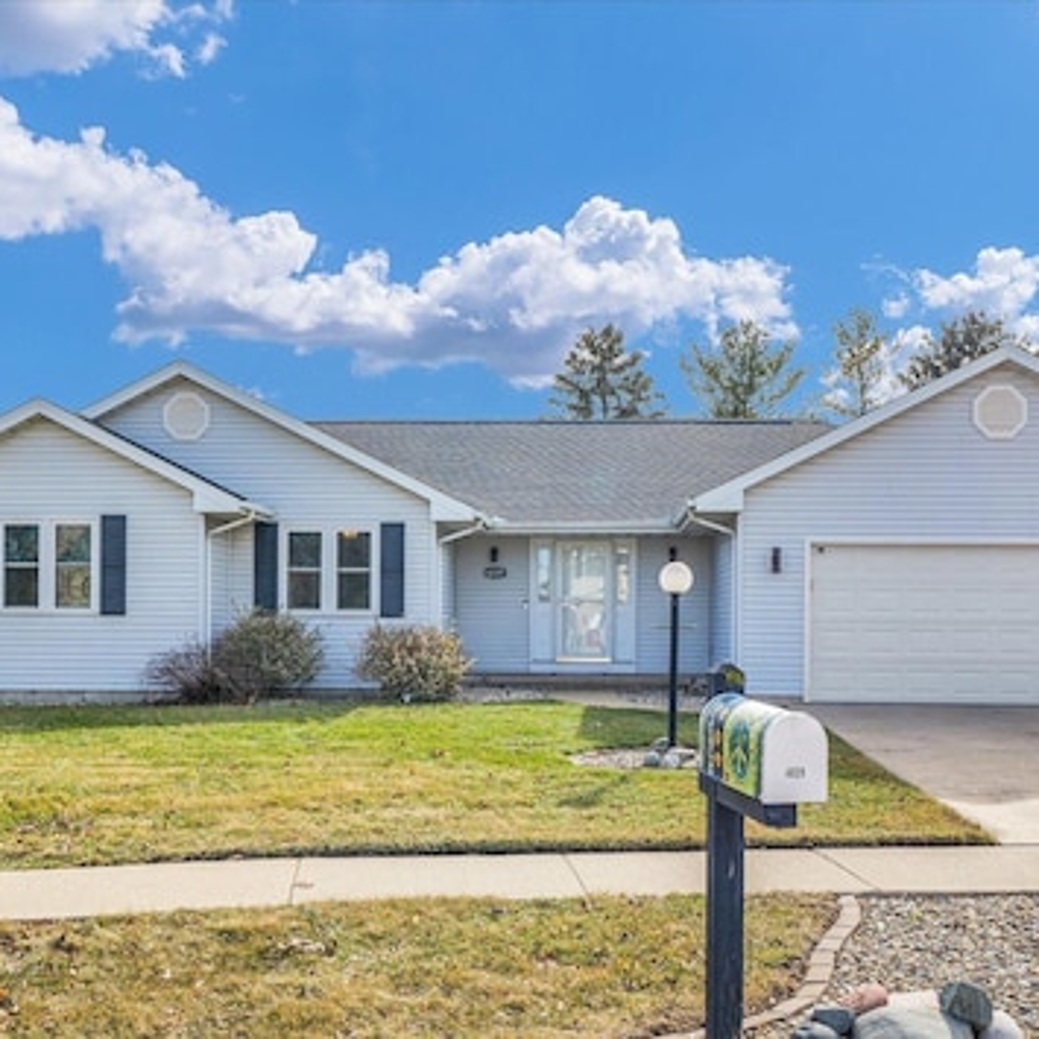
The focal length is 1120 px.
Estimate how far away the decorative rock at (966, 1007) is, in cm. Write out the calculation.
Edge pixels: (940, 988), (992, 1021)
True size ≈ 20.7 cm
Size in pixels = √((992 - 940)² + (1021 - 988)²) = 62 px
Distance = focal length · true size / size in pixels = 1120 · 20.7 / 62 = 373.9 cm
